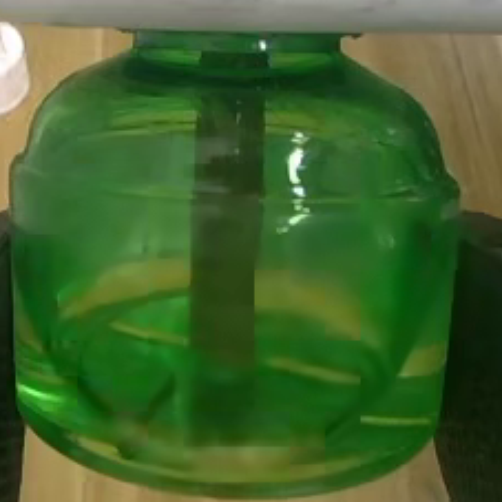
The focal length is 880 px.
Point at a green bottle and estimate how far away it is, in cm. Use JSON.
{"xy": [233, 206], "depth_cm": 7.1}
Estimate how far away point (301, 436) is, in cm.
7.3
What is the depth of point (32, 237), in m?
0.078
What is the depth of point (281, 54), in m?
0.072
